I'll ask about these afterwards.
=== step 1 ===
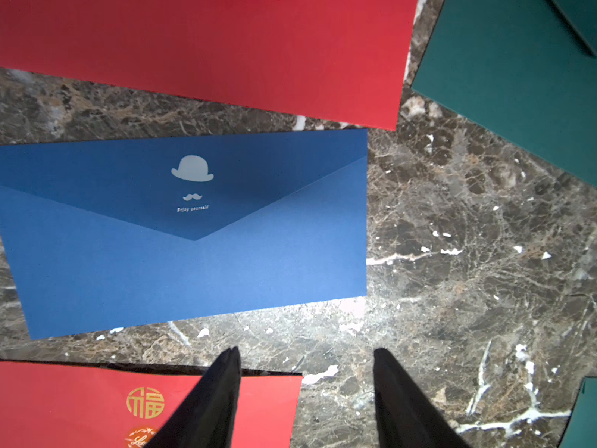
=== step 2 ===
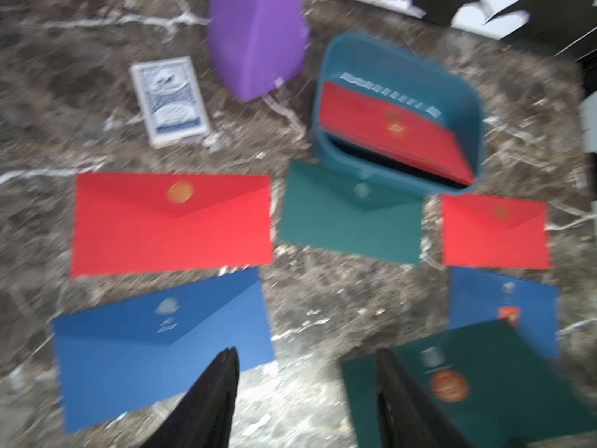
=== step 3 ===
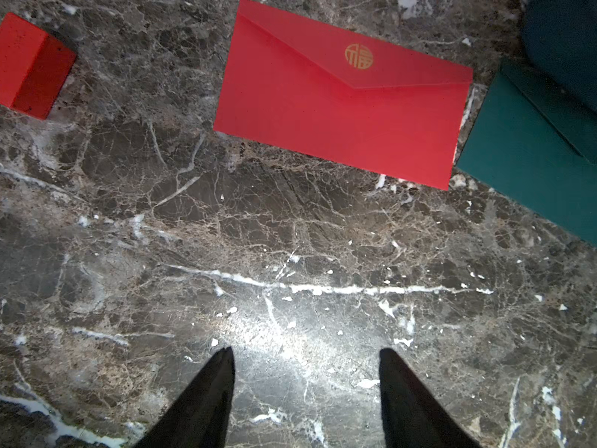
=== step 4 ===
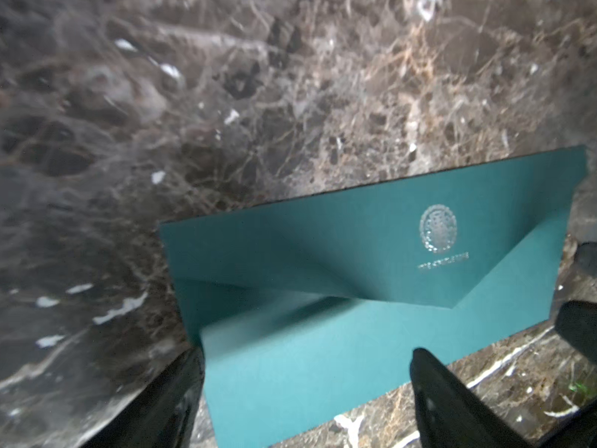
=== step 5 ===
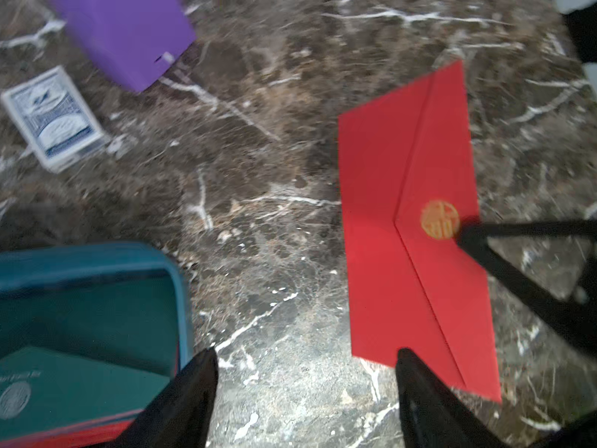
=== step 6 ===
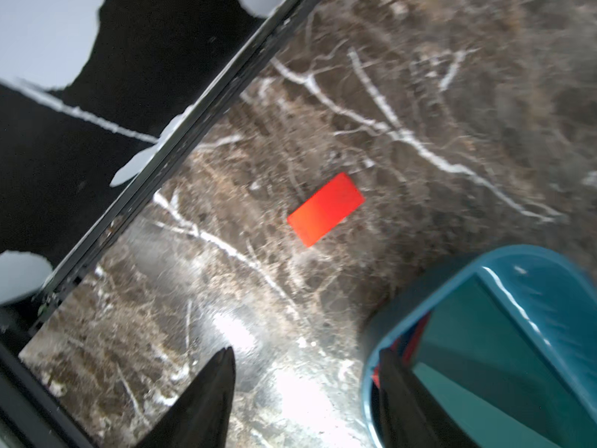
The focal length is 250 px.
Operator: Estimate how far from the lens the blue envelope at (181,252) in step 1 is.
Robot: 16.1 centimetres
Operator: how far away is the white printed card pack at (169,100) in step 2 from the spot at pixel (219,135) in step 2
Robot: 6.7 centimetres
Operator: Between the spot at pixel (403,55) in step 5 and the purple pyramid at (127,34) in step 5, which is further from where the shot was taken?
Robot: The spot at pixel (403,55) in step 5
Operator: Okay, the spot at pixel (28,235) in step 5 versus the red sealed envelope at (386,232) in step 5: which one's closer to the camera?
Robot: The red sealed envelope at (386,232) in step 5
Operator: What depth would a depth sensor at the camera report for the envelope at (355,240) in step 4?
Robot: 10.7 centimetres
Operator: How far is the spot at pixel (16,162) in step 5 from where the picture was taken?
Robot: 27.8 centimetres
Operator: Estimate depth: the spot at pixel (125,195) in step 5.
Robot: 29.0 centimetres
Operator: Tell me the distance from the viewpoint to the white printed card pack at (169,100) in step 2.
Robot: 29.9 centimetres
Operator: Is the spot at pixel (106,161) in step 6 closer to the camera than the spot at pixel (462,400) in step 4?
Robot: No
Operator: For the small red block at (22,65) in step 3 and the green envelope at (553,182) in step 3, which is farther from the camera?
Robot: The green envelope
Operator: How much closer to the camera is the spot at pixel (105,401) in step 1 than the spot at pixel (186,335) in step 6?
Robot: 5.6 centimetres
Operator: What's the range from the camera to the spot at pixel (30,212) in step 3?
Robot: 20.9 centimetres
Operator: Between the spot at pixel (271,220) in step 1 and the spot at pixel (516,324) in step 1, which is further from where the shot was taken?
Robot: The spot at pixel (516,324) in step 1
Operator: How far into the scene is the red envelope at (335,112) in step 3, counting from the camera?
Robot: 22.4 centimetres
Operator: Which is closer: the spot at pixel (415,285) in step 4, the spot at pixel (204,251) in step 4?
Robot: The spot at pixel (204,251) in step 4
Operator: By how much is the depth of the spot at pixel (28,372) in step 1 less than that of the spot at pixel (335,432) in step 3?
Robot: 7.2 centimetres
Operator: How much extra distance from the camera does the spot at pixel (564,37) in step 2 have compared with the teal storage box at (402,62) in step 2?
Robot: 15.6 centimetres
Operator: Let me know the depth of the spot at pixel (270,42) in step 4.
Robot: 7.9 centimetres
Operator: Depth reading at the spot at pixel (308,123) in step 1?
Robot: 15.5 centimetres
